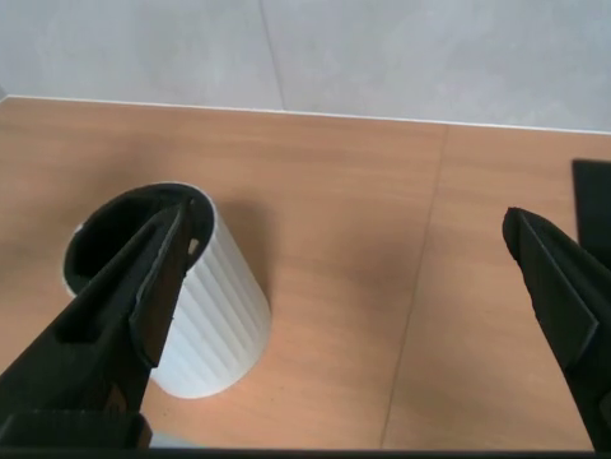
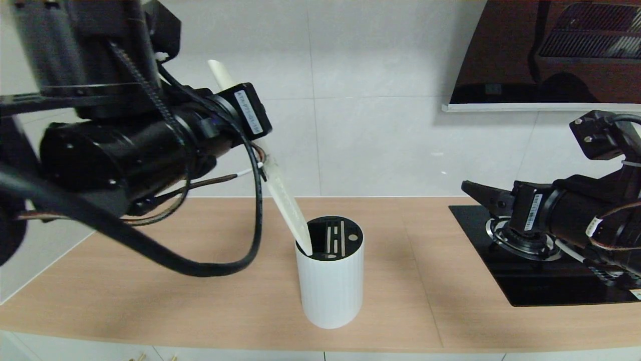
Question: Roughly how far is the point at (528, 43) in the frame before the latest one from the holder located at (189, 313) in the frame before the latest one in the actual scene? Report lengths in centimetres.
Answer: The direct distance between the point at (528, 43) in the frame before the latest one and the holder located at (189, 313) in the frame before the latest one works out to 58.0 cm.

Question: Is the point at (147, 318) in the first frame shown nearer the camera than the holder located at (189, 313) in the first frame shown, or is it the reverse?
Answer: Of the point at (147, 318) in the first frame shown and the holder located at (189, 313) in the first frame shown, the camera is closer to the point at (147, 318) in the first frame shown.

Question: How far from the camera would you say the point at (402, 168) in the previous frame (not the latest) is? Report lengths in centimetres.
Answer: The estimated depth of the point at (402, 168) in the previous frame (not the latest) from the camera is 66.8 cm.

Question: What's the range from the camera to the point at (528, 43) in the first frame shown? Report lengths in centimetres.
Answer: The point at (528, 43) in the first frame shown appears at a camera distance of 57.8 cm.

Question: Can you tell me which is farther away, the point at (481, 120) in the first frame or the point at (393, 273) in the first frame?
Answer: Between the point at (481, 120) in the first frame and the point at (393, 273) in the first frame, the more distant from the lens is the point at (481, 120) in the first frame.

